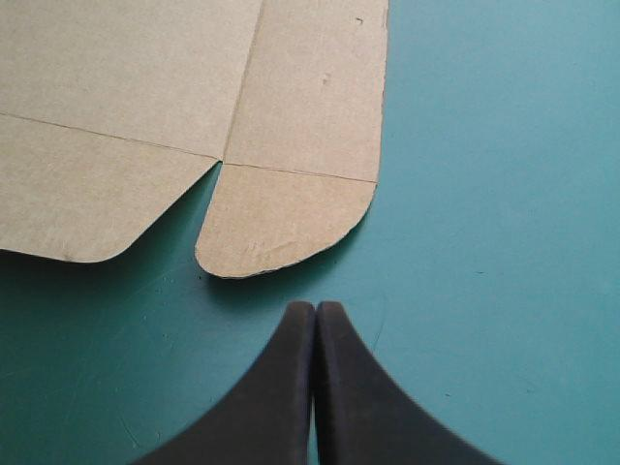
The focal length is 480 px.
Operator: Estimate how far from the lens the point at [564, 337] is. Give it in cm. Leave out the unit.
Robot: 24.5
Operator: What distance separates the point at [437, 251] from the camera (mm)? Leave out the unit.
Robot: 270
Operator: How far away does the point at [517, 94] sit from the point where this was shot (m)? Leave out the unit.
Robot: 0.335
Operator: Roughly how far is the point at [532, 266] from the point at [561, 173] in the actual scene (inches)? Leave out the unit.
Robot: 2.8
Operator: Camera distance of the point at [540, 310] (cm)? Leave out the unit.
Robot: 25.4
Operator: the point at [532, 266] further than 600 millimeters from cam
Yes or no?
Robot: No
